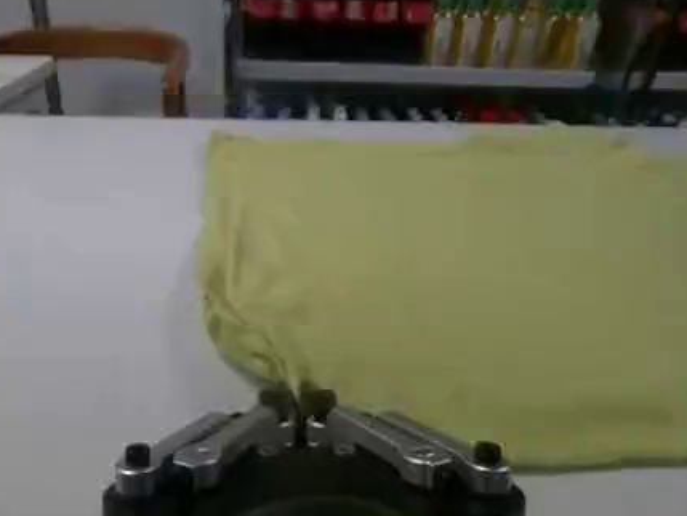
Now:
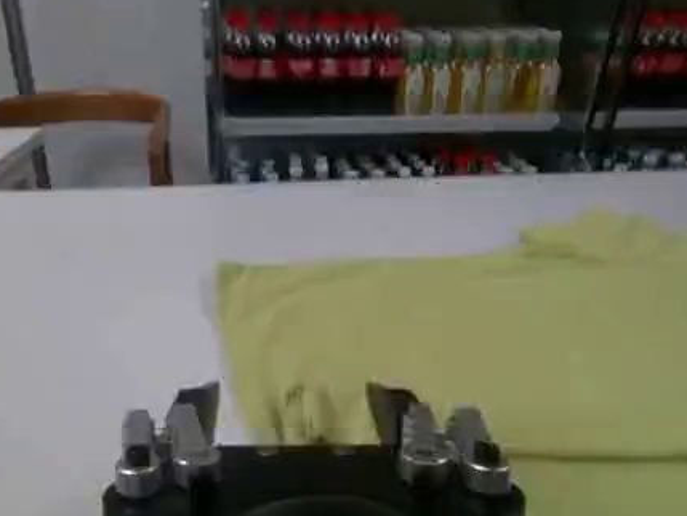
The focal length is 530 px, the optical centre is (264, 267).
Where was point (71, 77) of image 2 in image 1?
[87, 12]
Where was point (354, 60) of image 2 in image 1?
[381, 2]
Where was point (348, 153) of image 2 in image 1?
[369, 105]
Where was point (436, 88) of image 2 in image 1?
[465, 38]
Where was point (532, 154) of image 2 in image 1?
[562, 114]
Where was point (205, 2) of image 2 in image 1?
out of view
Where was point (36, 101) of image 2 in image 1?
[50, 36]
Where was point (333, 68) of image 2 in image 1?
[358, 10]
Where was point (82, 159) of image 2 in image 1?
[96, 97]
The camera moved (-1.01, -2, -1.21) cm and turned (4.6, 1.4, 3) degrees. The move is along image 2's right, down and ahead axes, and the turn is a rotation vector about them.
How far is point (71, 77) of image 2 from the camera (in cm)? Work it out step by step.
In image 1: (87, 12)
Lens distortion: small
Without the rotation = (87, 12) rotated by (-4.6, -1.4, -3) degrees = (67, 70)
Disparity in y = 70 - 77 = -7 px, too small to triangulate
Estimated depth: about 178.7 cm
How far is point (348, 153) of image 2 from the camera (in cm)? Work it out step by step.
In image 1: (369, 105)
Lens distortion: small
Without the rotation = (369, 105) rotated by (-4.6, -1.4, -3) degrees = (346, 146)
Disparity in y = 146 - 153 = -7 px, too small to triangulate
Estimated depth: about 159.9 cm
